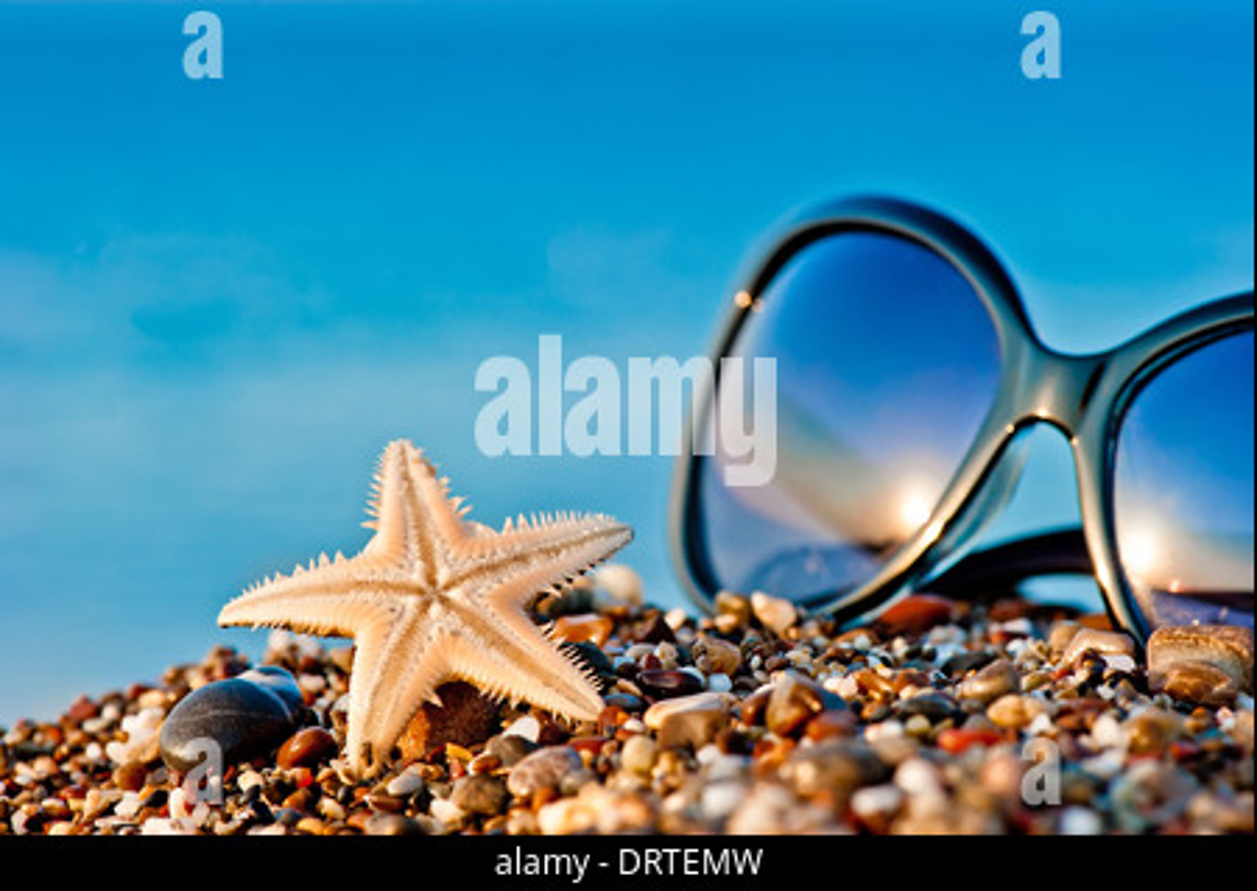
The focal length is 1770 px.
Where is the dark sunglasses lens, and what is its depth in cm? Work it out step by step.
Location: (850, 414)
Opposite edges: (772, 590), (925, 249)
Apparent size = sqrt((925 - 772)**2 + (590 - 249)**2) = 374 px
Physical size ~ 6.5 cm
Depth = focal length * physical size / apparent size = 1770 * 6.5 / 374 = 30.8 cm
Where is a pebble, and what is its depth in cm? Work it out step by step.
Location: (230, 719)
Opposite edges: (160, 749), (300, 691)
Apparent size = sqrt((300 - 160)**2 + (749 - 691)**2) = 152 px
Physical size ~ 1.8 cm
Depth = focal length * physical size / apparent size = 1770 * 1.8 / 152 = 21.0 cm
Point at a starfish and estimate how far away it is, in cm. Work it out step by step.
Location: (437, 604)
Opposite edges: (222, 624), (627, 543)
Apparent size = sqrt((627 - 222)**2 + (624 - 543)**2) = 413 px
Physical size ~ 4.7 cm
Depth = focal length * physical size / apparent size = 1770 * 4.7 / 413 = 20.1 cm
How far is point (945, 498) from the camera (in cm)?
28.2
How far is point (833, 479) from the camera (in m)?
0.31
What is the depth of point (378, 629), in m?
0.20
